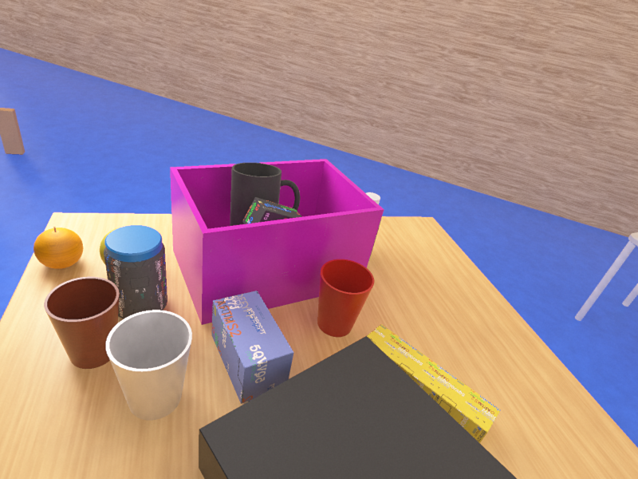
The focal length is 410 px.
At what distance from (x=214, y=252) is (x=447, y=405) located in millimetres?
375

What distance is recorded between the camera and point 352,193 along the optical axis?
73.3 centimetres

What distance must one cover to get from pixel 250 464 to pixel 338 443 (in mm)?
93

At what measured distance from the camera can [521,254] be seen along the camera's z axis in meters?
2.29

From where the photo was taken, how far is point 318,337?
0.65 m

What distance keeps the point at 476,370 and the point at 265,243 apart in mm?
387

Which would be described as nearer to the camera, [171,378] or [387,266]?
[171,378]

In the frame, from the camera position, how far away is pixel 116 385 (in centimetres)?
52.0

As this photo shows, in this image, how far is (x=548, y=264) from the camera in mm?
2240

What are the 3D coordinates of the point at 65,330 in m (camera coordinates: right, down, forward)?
(-0.298, 0.108, 0.478)

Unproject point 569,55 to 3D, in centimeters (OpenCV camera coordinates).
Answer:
(146.0, -107.0, 236.5)

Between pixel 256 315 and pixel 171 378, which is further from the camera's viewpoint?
pixel 256 315

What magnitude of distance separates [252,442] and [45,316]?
0.39 m

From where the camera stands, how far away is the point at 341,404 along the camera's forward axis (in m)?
0.46

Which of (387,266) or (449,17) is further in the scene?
(449,17)

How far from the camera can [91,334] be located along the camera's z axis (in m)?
0.49

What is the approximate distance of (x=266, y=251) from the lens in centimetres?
60.4
